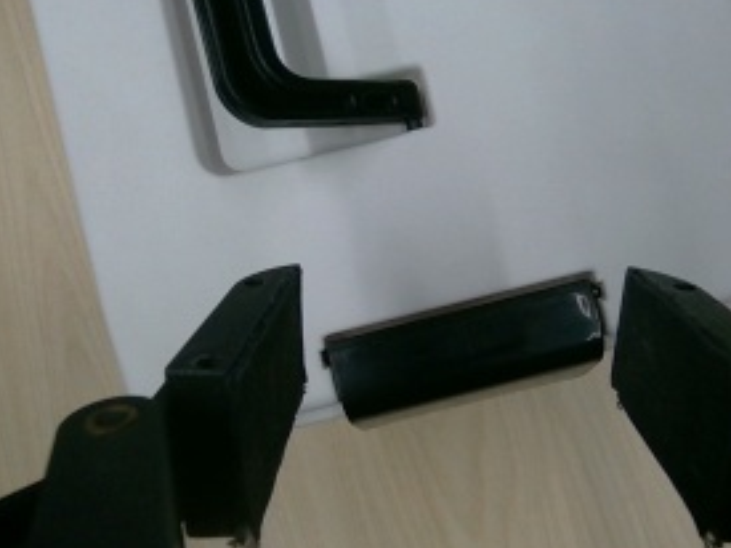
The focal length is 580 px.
hey which is further back, pixel (x=187, y=142) or pixel (x=3, y=339)
Answer: Pixel (x=3, y=339) is the more distant one.
hey which is further back, pixel (x=474, y=408) or pixel (x=657, y=6)
Answer: Pixel (x=474, y=408) is the more distant one.
Between pixel (x=187, y=142) and pixel (x=657, y=6), how far is it?
Answer: That's roughly 12.2 centimetres.
For this image, determine the depth of pixel (x=575, y=211).
Answer: That's 14.0 centimetres.
Say the depth of pixel (x=474, y=270).
Answer: 14.2 centimetres.
Camera distance of pixel (x=338, y=163)?
Answer: Depth: 14.3 centimetres.
What's the distance between pixel (x=575, y=211) and pixel (x=3, y=339)?
Answer: My estimate is 28.3 centimetres.
